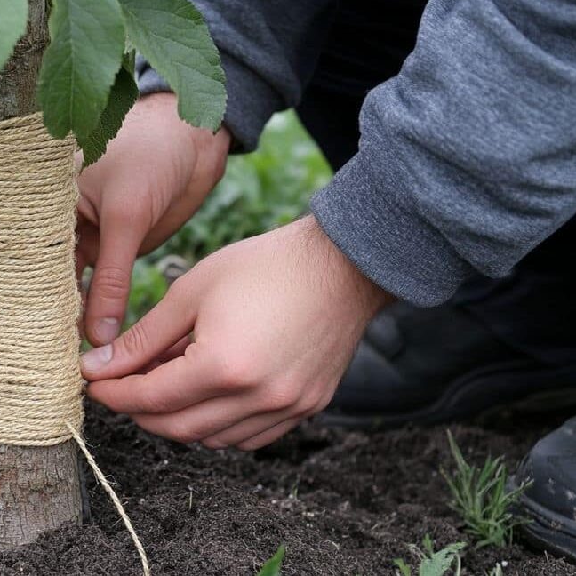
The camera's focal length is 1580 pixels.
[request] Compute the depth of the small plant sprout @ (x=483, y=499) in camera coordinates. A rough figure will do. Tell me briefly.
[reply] Close to 118 cm.
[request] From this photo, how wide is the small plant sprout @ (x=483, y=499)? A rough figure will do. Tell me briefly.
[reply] 5 cm, roughly.
